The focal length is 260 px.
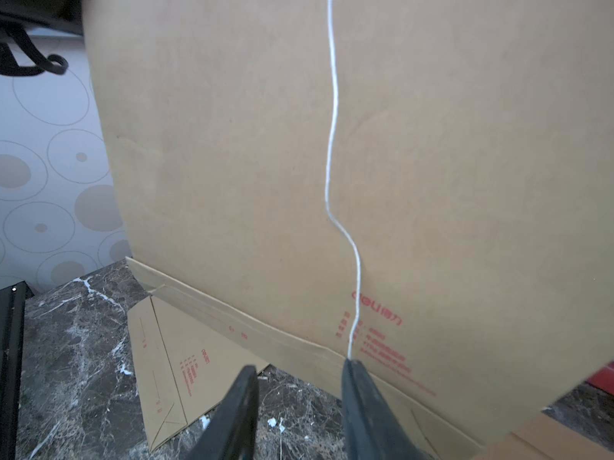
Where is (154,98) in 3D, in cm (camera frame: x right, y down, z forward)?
(-7.5, -6.0, 12.4)

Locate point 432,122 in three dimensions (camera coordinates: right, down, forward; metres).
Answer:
(0.044, -0.035, 0.091)

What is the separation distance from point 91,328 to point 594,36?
0.585 metres

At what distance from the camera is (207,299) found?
0.586 ft

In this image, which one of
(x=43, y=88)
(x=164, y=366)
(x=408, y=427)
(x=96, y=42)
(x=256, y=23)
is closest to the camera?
(x=256, y=23)

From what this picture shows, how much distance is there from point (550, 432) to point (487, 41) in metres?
0.360

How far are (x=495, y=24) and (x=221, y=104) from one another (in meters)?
0.101

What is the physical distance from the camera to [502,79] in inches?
3.10

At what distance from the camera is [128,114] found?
0.133 meters

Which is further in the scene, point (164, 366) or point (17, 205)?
point (17, 205)

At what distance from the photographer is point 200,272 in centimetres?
16.9

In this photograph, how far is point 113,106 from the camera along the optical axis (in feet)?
0.438

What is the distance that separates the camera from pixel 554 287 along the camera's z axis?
0.301 ft

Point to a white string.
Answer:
[329,160]

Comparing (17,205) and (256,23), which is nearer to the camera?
(256,23)

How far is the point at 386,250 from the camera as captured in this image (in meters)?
0.115

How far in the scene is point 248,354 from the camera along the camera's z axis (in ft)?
1.177

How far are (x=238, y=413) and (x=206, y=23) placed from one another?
13.1cm
